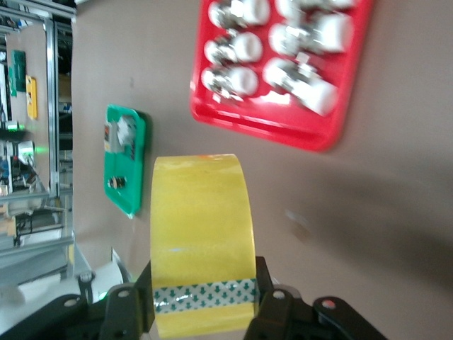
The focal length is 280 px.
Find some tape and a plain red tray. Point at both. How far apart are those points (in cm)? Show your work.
Tape: at (203, 270), depth ≈ 12.4 cm
Plain red tray: at (271, 116), depth ≈ 45.6 cm
Difference across the image ≈ 15.9 cm
Depth difference = 45.6 - 12.4 = 33.2 cm
Straight-line distance = sqrt(difference across the image^2 + depth difference^2) = sqrt(15.9^2 + 33.2^2) = 36.8 cm
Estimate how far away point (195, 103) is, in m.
0.574
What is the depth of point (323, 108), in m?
0.366
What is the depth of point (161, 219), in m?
0.129
